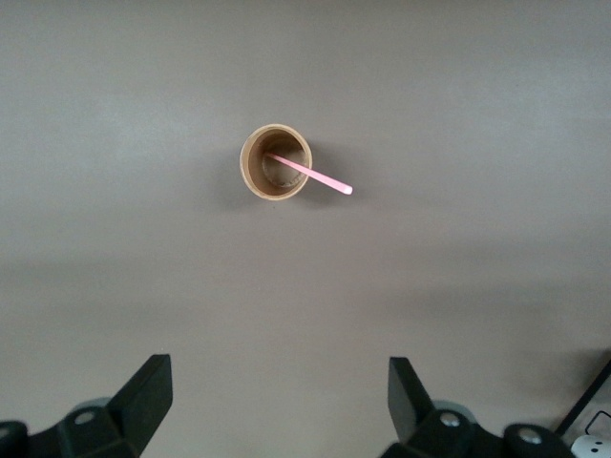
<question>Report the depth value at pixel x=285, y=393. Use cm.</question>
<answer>approx. 59.0 cm</answer>
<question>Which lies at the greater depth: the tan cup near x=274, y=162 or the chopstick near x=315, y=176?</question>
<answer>the tan cup</answer>
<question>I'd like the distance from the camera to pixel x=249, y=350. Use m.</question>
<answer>approx. 0.579 m</answer>
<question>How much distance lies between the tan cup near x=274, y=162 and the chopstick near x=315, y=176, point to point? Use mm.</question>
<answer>approx. 152 mm</answer>
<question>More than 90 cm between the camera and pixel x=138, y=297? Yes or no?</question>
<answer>no</answer>
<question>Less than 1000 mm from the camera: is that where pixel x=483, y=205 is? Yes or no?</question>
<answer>yes</answer>
